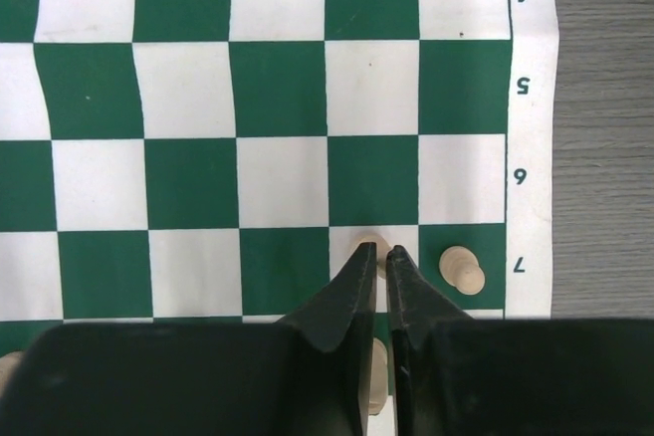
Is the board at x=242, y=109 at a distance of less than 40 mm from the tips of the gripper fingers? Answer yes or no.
No
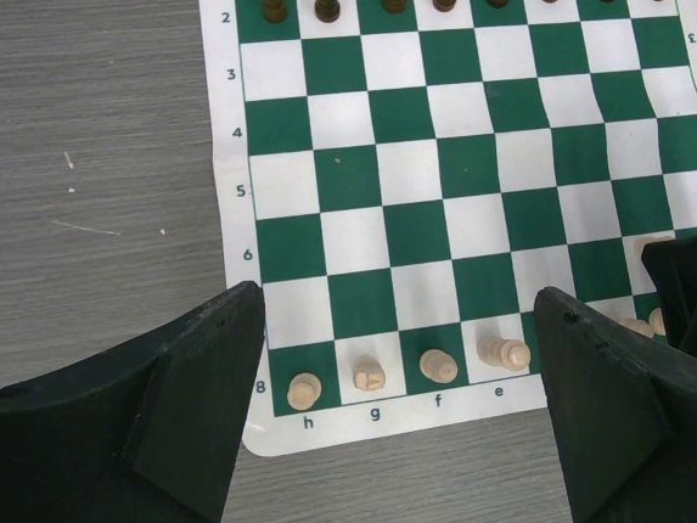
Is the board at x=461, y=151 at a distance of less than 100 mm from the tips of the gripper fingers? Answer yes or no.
No
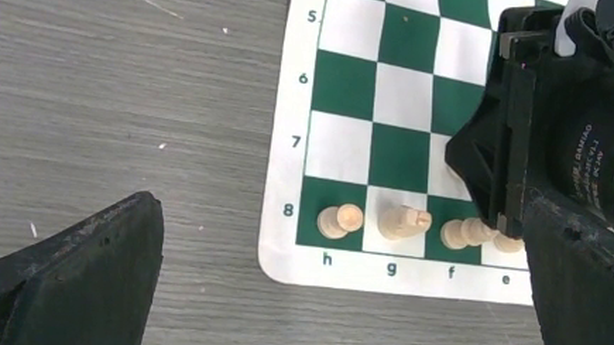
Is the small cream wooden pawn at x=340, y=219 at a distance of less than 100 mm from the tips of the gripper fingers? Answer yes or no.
No
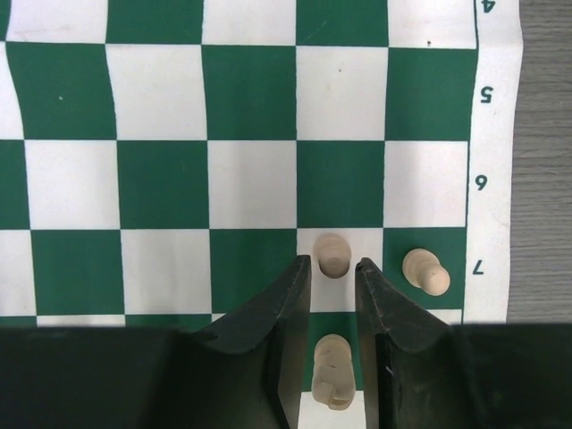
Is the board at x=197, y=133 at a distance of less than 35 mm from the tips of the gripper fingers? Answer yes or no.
No
